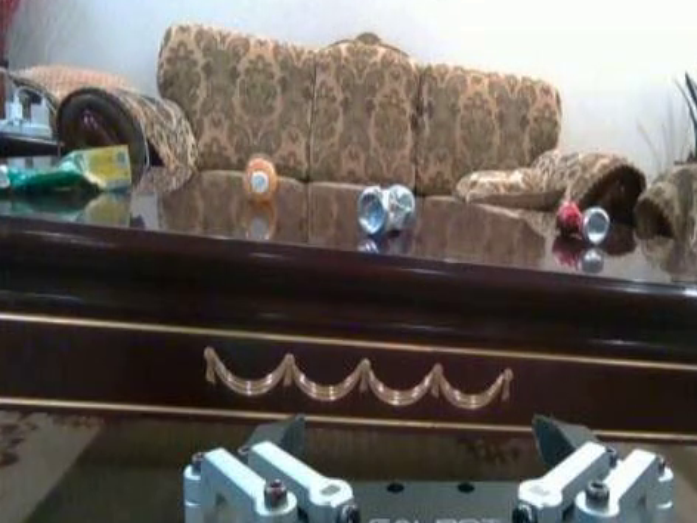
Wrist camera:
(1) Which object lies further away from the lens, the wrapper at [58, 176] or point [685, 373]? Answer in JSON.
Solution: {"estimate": "wrapper at [58, 176]"}
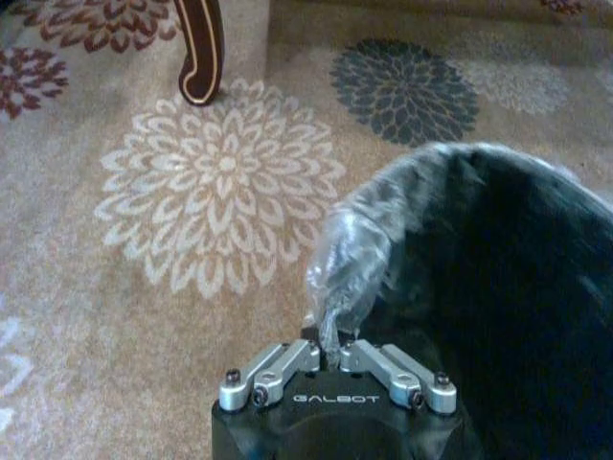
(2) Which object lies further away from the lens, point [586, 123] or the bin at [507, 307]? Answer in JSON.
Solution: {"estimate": "point [586, 123]"}
